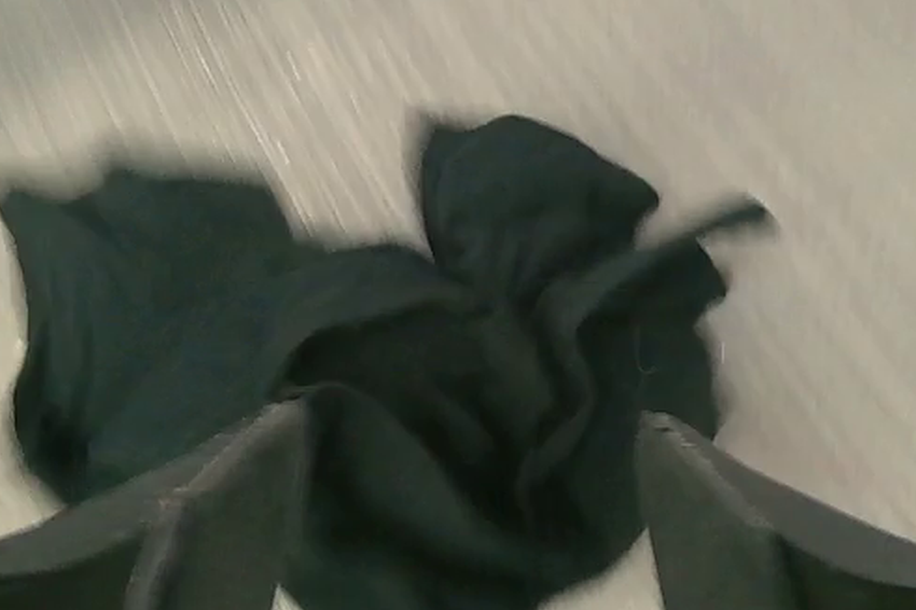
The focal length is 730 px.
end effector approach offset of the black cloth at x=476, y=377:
12.6 centimeters
